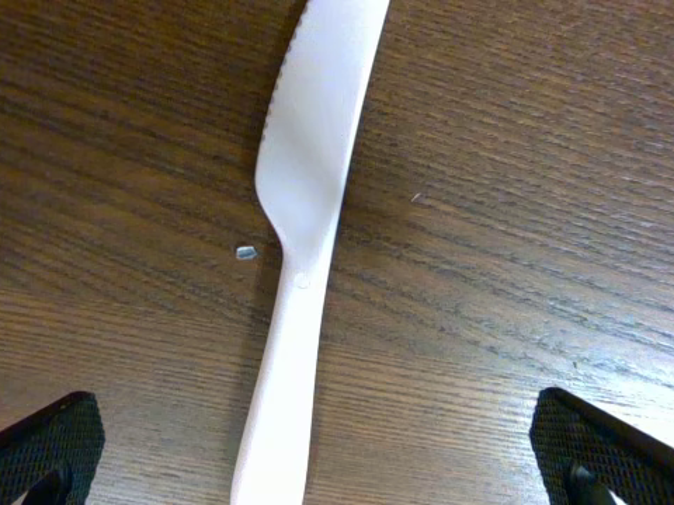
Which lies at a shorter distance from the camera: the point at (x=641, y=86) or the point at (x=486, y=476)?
Should be the point at (x=641, y=86).
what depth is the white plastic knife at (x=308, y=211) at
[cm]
Depth: 11.5 cm.
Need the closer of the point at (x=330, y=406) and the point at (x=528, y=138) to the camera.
The nearer one is the point at (x=528, y=138).
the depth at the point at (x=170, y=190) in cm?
Estimated at 11.5 cm.
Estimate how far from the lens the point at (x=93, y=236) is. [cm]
It's 11.8 cm away.
